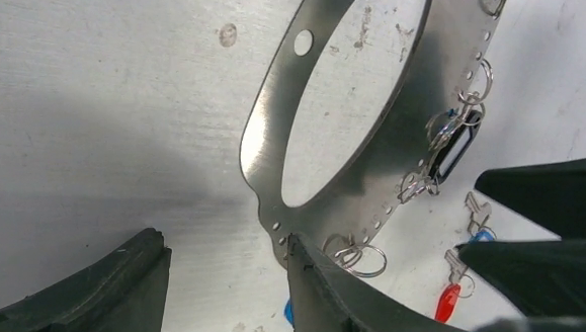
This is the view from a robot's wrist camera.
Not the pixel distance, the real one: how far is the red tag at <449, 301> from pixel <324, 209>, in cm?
~21.2cm
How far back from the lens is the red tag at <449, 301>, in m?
~0.361m
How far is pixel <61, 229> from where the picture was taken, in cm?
~12.1cm
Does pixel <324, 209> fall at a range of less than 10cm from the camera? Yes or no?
No
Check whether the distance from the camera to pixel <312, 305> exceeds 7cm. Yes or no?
Yes
